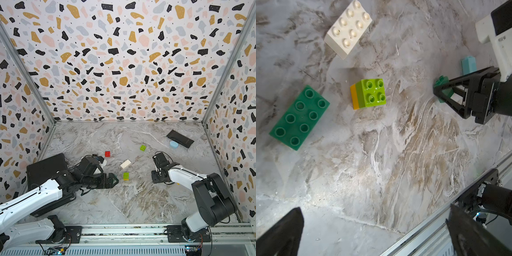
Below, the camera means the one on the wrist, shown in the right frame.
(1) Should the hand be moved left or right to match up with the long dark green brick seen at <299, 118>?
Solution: left
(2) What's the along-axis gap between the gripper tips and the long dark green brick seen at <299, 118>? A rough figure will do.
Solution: 9cm
